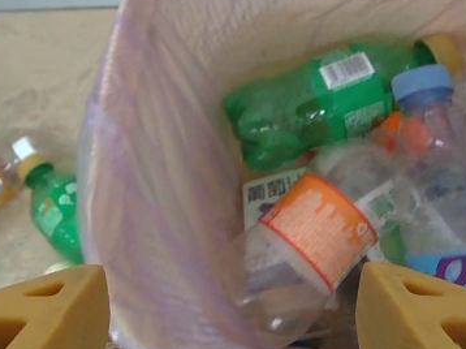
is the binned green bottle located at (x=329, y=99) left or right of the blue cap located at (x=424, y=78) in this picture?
Left
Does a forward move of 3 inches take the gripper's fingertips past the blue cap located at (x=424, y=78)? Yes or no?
No
